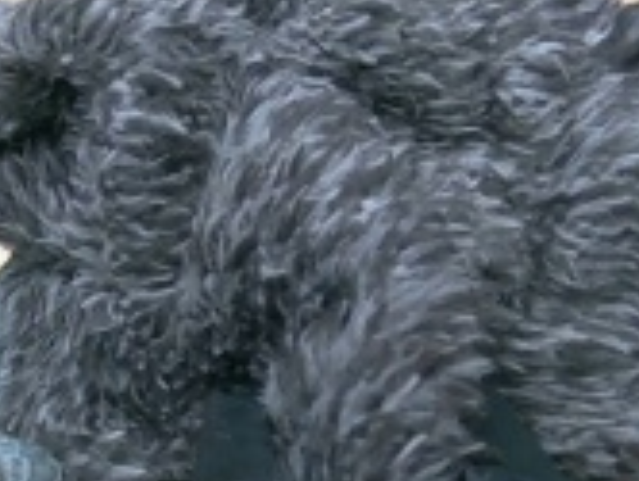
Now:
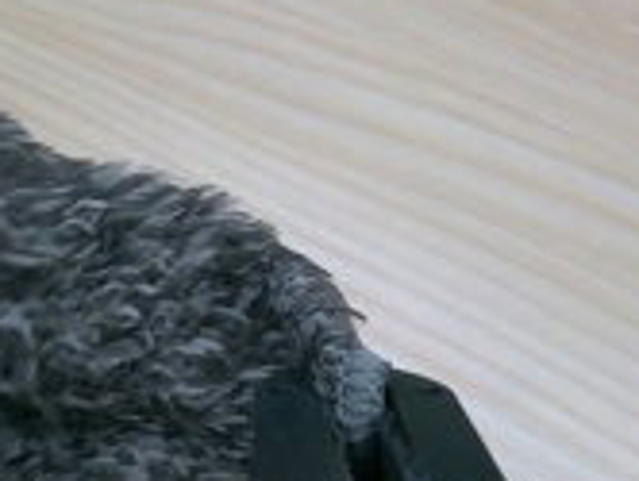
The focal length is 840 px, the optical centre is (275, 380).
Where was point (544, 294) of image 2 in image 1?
out of view
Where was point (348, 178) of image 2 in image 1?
hidden
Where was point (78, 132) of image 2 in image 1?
hidden
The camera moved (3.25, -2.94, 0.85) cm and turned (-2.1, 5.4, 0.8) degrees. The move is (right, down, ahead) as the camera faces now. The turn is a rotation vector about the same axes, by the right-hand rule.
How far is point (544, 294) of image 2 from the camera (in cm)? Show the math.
Same point in image 1: out of view, so can't triangulate
Depth ≈ 19.9 cm
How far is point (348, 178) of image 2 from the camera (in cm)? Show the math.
Same point in image 1: hidden, so can't triangulate
Depth ≈ 22.2 cm
